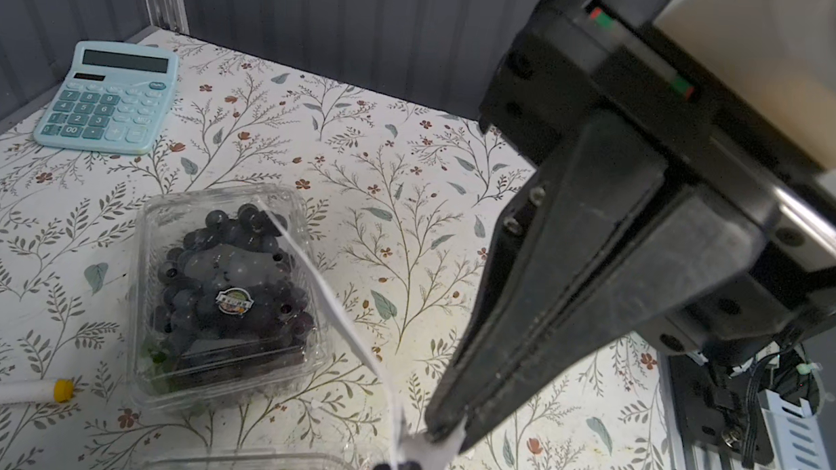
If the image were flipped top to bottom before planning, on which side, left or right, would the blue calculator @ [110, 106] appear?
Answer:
Left.
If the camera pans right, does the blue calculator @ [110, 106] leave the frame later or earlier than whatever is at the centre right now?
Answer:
Earlier.
